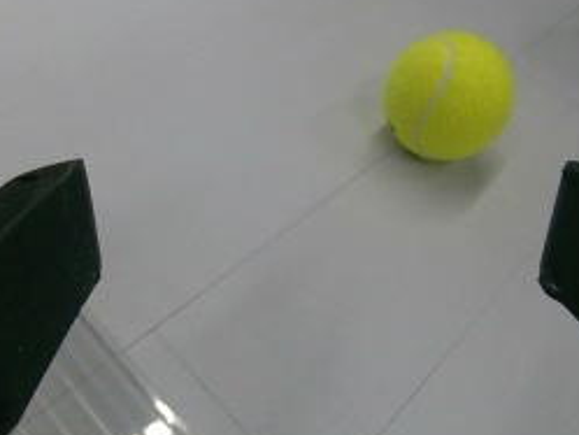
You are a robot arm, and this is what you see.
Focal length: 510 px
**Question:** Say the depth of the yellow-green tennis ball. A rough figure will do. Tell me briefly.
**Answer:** Close to 240 mm.

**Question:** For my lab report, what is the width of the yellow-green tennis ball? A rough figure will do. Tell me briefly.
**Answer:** Around 62 mm, I'd say.

